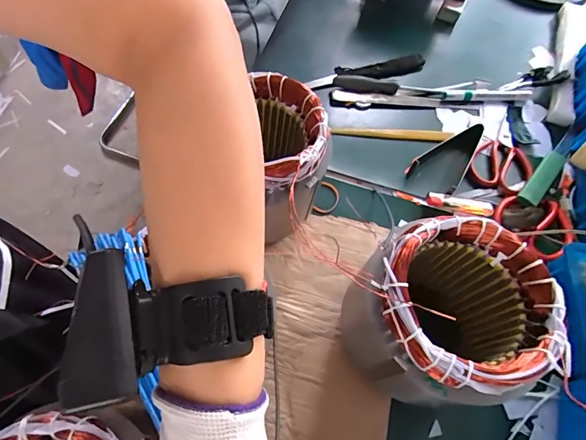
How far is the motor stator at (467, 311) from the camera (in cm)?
36.0
